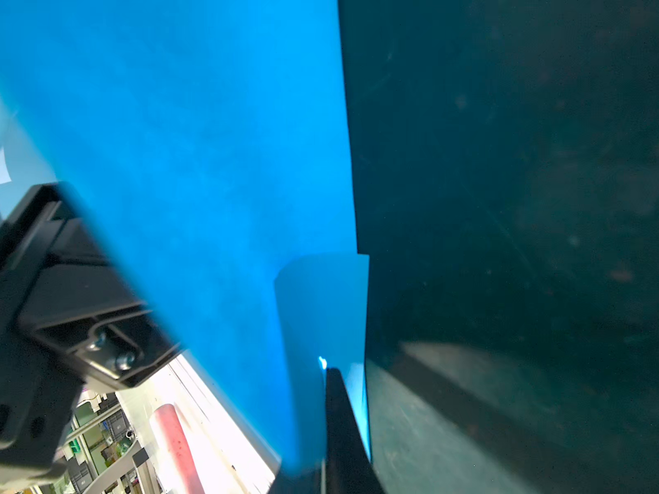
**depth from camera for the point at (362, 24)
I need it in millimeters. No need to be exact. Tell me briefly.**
Somewhere near 71 millimetres.

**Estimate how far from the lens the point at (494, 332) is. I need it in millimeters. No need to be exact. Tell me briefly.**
Around 76 millimetres.

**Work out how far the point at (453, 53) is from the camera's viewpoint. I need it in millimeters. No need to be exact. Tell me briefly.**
Roughly 62 millimetres.

